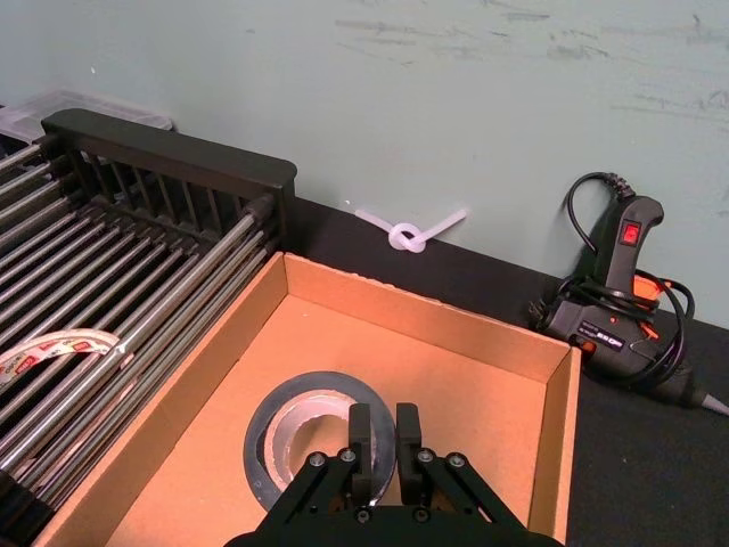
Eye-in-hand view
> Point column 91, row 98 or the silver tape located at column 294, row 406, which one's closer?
silver tape located at column 294, row 406
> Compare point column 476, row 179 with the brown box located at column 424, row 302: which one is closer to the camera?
brown box located at column 424, row 302
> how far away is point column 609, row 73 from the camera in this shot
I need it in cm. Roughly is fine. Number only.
25
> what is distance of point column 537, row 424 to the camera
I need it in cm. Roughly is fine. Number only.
26
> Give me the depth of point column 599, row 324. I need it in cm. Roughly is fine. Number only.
27
